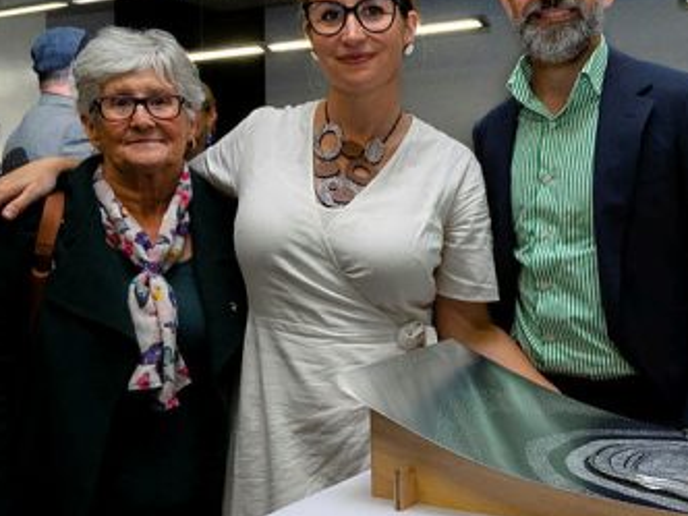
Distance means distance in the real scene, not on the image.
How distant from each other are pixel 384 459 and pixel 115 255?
27.1 inches

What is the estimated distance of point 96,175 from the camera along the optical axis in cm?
156

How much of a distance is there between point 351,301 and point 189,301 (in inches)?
10.2

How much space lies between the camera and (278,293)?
4.79ft

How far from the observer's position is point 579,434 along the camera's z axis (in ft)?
3.28

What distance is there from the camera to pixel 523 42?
4.62 ft

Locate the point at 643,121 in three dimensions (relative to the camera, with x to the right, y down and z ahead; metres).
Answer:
(0.45, -0.21, 1.32)

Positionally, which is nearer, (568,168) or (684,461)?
(684,461)

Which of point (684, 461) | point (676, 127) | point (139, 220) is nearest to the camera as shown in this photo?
point (684, 461)

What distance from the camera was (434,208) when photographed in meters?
1.40

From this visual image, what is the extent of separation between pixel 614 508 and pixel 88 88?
1.08 meters

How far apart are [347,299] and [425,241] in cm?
16

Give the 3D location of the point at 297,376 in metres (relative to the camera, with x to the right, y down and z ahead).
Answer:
(-0.07, 0.18, 1.45)

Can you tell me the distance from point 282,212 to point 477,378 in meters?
0.47

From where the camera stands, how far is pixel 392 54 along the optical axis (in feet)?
4.67

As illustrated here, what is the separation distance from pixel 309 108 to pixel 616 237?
588mm

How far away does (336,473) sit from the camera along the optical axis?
145 cm

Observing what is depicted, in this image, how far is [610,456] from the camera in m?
0.93

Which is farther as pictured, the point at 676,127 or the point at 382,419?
the point at 676,127

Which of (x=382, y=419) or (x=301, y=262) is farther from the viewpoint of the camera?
(x=301, y=262)

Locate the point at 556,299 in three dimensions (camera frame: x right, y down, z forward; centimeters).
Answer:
(33, 6, 138)

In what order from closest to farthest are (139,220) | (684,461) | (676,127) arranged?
(684,461) < (676,127) < (139,220)

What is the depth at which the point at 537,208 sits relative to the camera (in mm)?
1400
